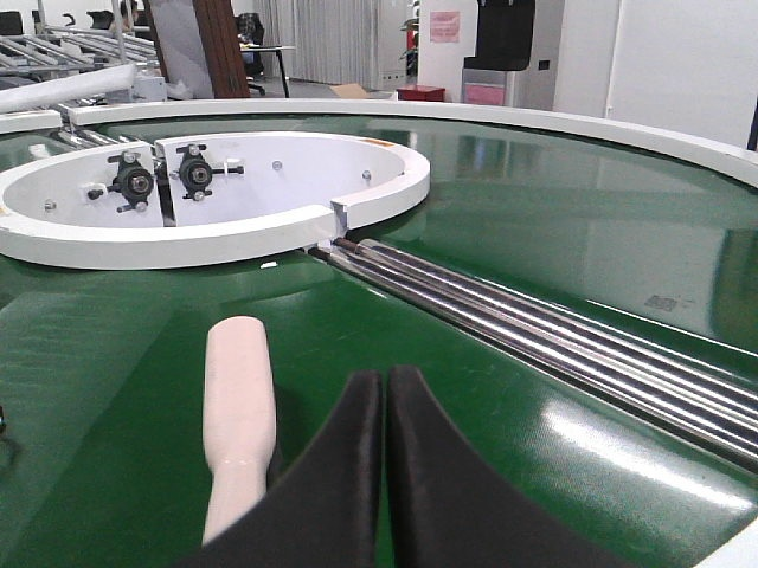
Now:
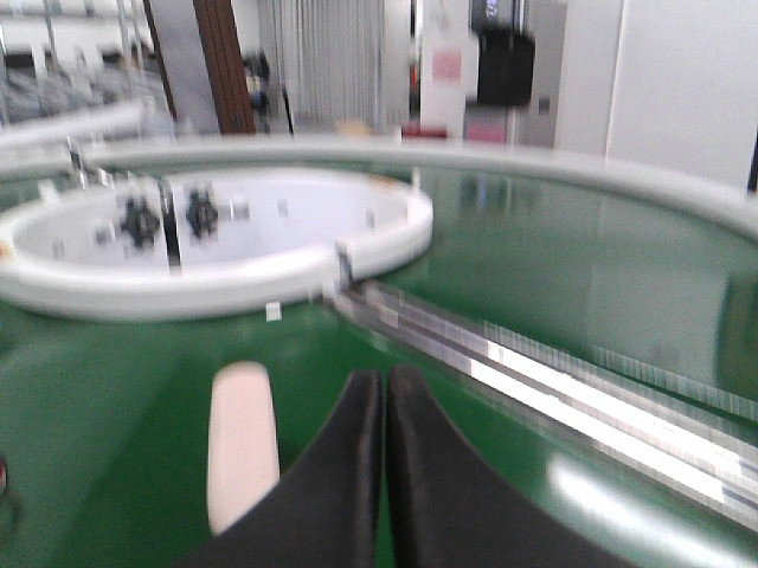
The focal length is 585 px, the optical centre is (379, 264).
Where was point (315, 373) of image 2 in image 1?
[311, 322]
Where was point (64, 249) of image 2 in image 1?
[57, 207]
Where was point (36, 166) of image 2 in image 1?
[26, 128]
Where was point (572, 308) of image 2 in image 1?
[569, 259]
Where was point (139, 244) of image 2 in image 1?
[133, 203]
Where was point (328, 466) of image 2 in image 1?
on the gripper
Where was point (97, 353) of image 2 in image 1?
[92, 304]
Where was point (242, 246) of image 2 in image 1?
[237, 206]
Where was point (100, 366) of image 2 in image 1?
[95, 316]
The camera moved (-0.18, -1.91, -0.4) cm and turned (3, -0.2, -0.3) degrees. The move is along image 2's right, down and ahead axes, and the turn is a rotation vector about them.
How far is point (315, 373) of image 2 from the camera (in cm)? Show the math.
In image 1: (311, 322)
Lens distortion: small
Corrected for the turn = (311, 322) rotated by (-3, 0.2, 0.3) degrees = (312, 353)
Disparity in y = 353 - 373 = -20 px
Pixels from centre = 353 - 264 = 89 px
Depth = (focal length * move down - pixels from centre * move ahead) / disparity = (585 * (-1.91) - 89 * (-0.4)) / (-20) = (-1117.35 - (-35.6)) / (-20) = -1081.75 / (-20) = 54.1 cm
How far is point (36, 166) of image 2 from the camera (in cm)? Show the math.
In image 1: (26, 128)
Lens distortion: small
Corrected for the turn = (26, 128) rotated by (-3, 0.2, 0.3) degrees = (33, 158)
Disparity in y = 158 - 166 = -8 px, too small to triangulate
Depth by eye ~ 138.9 cm
